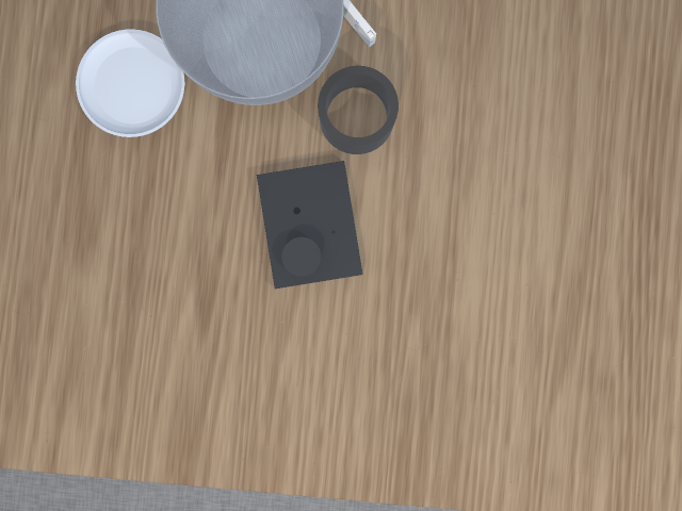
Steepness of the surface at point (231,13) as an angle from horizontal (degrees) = 0
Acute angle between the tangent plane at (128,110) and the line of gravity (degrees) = 90
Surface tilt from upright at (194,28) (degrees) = 29
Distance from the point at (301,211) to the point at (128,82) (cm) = 27.6
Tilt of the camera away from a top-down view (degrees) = 1
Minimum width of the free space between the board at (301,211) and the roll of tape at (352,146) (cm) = 1.3
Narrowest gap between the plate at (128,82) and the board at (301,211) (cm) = 12.8
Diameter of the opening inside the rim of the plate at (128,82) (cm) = 12.9
